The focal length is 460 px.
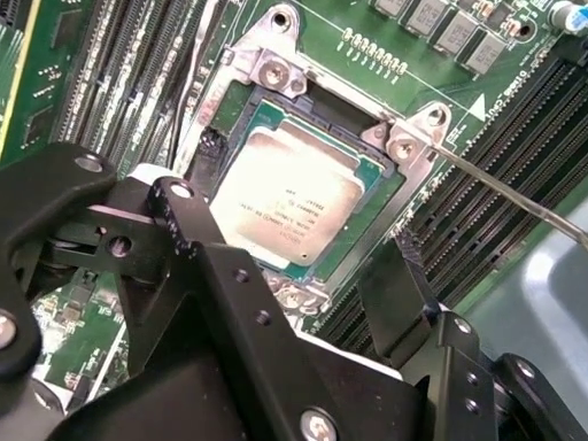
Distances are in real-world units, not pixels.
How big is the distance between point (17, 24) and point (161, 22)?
0.038 metres

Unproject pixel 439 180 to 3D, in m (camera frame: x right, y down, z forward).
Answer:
(0.049, -0.013, 0.157)

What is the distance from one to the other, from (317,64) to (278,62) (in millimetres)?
13

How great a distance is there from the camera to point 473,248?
0.168m

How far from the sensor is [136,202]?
0.354 feet

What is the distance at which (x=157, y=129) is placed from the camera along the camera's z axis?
0.144m

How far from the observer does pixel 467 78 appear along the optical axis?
5.49 inches

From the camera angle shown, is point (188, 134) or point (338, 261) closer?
point (188, 134)

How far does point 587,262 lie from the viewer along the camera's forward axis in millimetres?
156

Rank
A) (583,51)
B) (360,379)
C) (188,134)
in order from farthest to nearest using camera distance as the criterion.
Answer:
(188,134) → (583,51) → (360,379)

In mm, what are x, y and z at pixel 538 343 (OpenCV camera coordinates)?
(81, 41, 153)

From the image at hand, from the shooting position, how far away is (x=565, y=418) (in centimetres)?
10.1

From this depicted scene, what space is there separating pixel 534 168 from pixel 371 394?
10.5 centimetres

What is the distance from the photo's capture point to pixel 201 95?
0.459 ft

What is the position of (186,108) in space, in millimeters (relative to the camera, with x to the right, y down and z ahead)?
(-34, -35, 142)

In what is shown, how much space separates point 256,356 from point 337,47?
3.89 inches

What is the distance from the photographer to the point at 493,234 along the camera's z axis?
0.543ft

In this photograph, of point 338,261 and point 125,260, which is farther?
point 338,261

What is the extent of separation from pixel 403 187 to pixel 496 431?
0.088 metres

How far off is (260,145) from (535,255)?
11.0 cm

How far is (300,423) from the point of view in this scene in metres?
0.061

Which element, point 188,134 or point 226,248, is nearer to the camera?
point 226,248

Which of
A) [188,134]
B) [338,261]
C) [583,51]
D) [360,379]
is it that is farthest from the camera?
[338,261]
